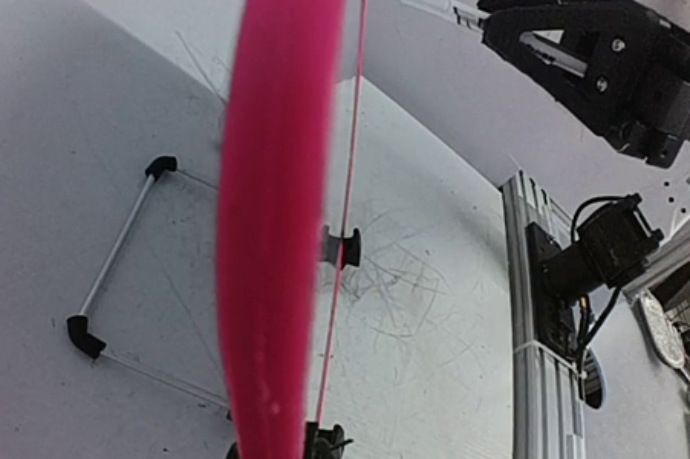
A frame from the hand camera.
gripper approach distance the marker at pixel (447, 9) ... 17 cm
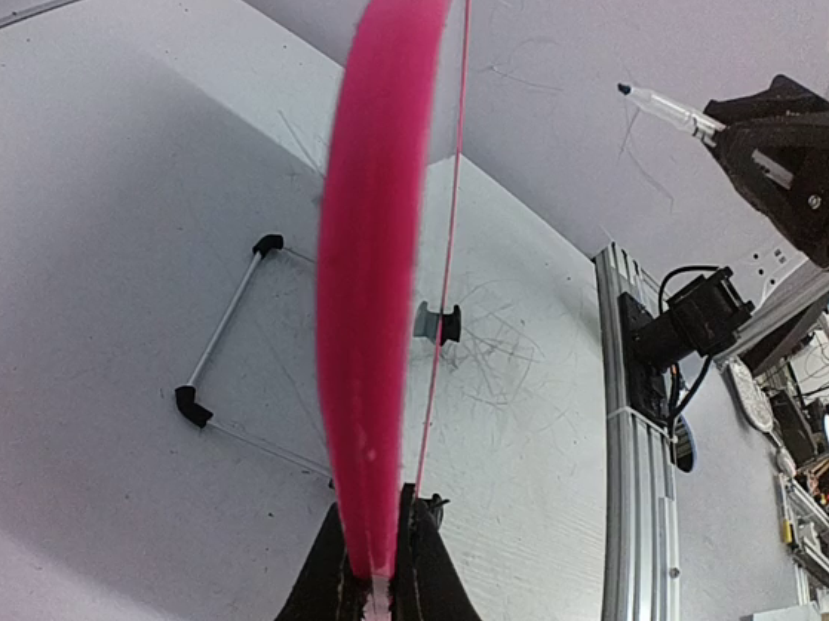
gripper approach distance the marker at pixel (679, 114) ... 11 cm
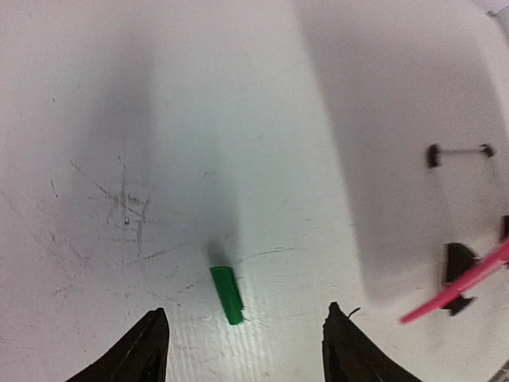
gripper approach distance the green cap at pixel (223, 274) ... 6 cm
